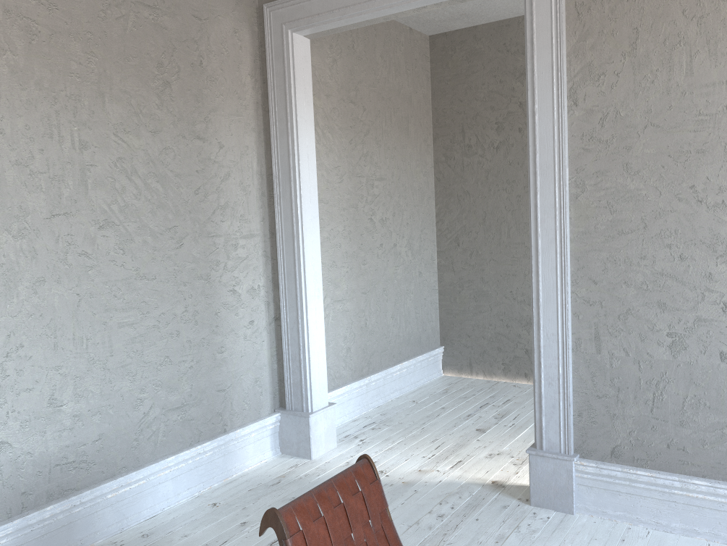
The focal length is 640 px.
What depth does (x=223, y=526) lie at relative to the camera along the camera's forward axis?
11.1ft

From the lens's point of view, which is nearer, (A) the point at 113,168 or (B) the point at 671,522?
(B) the point at 671,522

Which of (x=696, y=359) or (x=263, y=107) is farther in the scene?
(x=263, y=107)

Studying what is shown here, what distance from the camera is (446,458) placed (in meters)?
4.14

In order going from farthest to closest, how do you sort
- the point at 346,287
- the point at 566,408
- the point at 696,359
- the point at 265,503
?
the point at 346,287 → the point at 265,503 → the point at 566,408 → the point at 696,359

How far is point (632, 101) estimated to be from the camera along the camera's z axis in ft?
9.76

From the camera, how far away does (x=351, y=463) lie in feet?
13.6

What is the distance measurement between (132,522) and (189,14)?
9.34 feet

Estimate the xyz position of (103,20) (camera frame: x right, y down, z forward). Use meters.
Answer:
(-1.32, -1.28, 3.32)

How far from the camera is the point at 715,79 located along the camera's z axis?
2771mm

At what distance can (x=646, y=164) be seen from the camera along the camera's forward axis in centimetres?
296

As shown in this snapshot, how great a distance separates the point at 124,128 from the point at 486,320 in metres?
3.77

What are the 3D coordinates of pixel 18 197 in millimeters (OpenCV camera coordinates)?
(-1567, -344, 2979)

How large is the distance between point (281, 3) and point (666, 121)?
2.47 meters

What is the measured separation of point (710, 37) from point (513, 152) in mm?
2986

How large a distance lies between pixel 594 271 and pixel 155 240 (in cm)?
234

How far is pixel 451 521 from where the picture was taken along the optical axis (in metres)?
3.28

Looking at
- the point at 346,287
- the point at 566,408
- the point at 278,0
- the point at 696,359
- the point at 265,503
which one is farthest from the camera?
the point at 346,287

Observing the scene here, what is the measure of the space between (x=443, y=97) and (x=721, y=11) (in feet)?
11.5

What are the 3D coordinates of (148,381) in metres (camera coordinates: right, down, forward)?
(-1.18, 0.59, 3.56)

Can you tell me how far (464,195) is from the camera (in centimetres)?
606

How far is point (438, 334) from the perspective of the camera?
6330mm

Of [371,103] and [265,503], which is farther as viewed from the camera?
[371,103]
